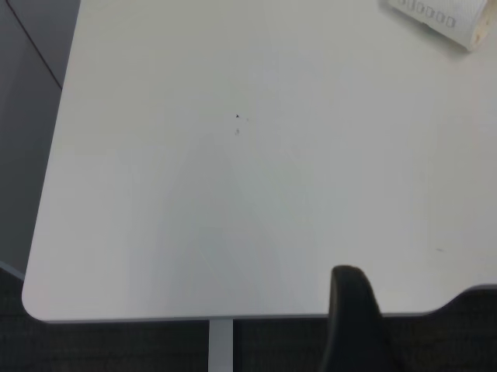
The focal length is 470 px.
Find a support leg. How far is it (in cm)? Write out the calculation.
Location: (219, 344)
Endpoints: (209, 345), (232, 345)
Size in the image = 232 - 209 = 23 px
Actual size ≈ 6.1 cm
Depth = focal length × actual size / size in the image = 470 × 6.1 / 23 = 124.7 cm
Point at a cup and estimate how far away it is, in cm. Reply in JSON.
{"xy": [435, 18], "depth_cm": 57.5}
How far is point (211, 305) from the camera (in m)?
0.47
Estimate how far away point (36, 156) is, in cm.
102.3
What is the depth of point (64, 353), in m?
1.29
